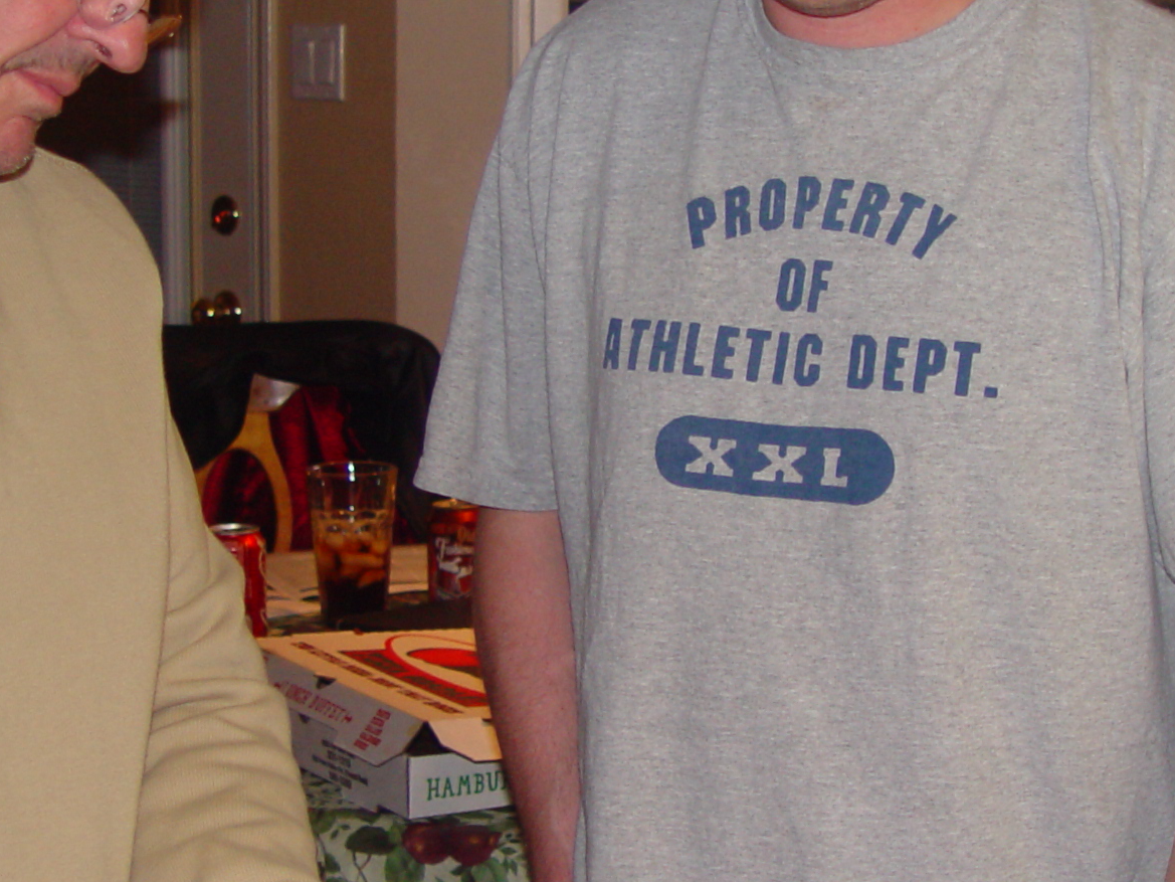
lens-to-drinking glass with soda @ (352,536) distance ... 2.30 metres.
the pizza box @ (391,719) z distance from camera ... 1.94 metres.
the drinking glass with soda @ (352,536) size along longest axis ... 0.13 metres.
